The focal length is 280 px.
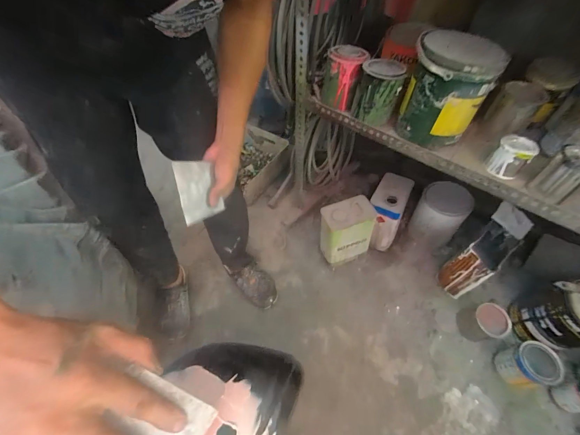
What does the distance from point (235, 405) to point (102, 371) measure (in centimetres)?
14.8

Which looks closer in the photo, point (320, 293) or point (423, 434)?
point (423, 434)

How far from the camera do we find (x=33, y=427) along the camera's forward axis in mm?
182

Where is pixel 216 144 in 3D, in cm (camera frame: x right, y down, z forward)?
(-14.9, -14.9, 56.7)

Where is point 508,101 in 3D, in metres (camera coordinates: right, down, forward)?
(0.549, -0.292, 0.704)

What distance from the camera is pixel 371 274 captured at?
1.050 m

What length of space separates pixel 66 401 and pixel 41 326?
63 millimetres

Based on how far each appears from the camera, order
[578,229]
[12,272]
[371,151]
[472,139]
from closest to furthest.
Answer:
[12,272]
[578,229]
[472,139]
[371,151]

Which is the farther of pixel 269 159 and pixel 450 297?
pixel 269 159

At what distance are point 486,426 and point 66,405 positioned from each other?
39.51 inches

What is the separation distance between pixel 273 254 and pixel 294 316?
0.824 feet

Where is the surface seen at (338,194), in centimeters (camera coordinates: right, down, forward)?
(21.2, -10.2, 123.1)

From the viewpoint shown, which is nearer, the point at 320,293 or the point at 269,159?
the point at 320,293

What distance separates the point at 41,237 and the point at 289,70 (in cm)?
69.2

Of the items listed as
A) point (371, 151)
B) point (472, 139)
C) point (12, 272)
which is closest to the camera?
point (12, 272)

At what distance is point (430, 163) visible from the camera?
2.161ft

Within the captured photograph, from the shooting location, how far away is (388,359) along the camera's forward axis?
2.845ft

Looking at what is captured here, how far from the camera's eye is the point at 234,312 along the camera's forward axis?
3.157ft

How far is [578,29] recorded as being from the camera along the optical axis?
2.157 ft

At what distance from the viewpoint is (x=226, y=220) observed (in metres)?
0.893

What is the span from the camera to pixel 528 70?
0.699 meters

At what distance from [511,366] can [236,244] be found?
862mm

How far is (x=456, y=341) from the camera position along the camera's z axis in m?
0.880
